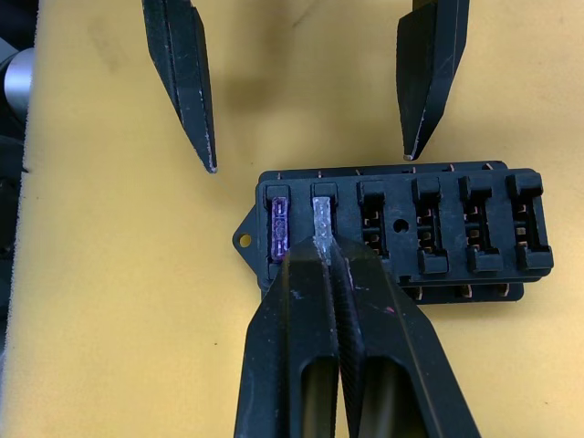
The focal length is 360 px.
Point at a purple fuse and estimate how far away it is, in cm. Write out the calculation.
Position in the image: (278, 203)
Opposite edges: (279, 197), (279, 261)
Size in pixels = 261 - 197 = 64 px
Physical size ~ 2.0 cm
Distance from the camera = focal length * physical size / size in pixels = 360 * 2.0 / 64 = 11.2 cm
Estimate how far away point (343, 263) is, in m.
0.08
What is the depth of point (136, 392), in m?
0.13
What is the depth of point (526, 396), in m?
0.12
